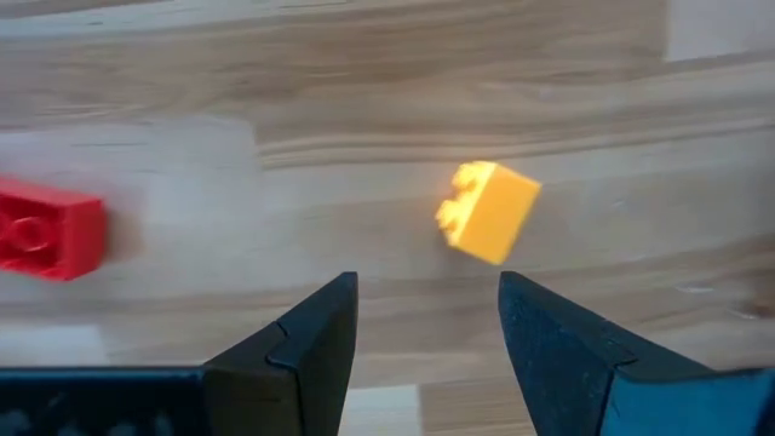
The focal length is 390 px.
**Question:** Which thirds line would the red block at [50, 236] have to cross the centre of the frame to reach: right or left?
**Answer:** right

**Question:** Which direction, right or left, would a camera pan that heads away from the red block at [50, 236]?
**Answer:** right

